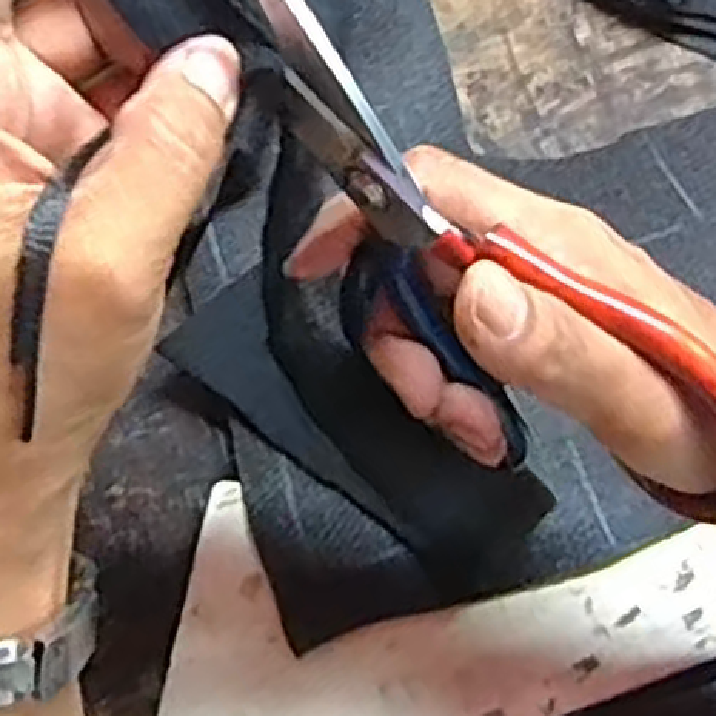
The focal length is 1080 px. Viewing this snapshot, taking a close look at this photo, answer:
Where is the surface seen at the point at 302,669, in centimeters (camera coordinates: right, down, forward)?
(-2.0, 11.7, 42.6)

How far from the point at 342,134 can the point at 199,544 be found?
248mm

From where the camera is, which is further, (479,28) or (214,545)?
(479,28)

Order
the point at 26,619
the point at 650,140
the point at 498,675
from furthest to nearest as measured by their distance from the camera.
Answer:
1. the point at 650,140
2. the point at 498,675
3. the point at 26,619

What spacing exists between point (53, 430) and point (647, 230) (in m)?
0.322

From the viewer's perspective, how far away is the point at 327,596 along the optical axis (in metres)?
0.430

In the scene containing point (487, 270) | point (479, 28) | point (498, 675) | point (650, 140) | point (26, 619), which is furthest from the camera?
point (479, 28)

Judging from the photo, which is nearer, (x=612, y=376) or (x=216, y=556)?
(x=612, y=376)

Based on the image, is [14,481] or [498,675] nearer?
[14,481]

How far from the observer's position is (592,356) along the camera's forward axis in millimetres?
227

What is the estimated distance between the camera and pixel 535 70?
1.778 ft

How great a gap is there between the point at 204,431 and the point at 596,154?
0.731ft

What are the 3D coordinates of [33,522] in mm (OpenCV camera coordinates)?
(-69, 34, 240)

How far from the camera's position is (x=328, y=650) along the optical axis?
0.427 m

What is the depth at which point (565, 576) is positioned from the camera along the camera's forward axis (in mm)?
428

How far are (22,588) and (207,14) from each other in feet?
0.432

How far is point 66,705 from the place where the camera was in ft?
0.904

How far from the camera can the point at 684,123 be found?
506mm

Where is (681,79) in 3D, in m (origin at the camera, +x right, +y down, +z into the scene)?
(0.164, -0.142, 0.530)

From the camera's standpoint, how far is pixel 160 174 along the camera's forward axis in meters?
0.214

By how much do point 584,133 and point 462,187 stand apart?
0.280 metres

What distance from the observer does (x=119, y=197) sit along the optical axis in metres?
0.210

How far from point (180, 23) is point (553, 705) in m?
0.291
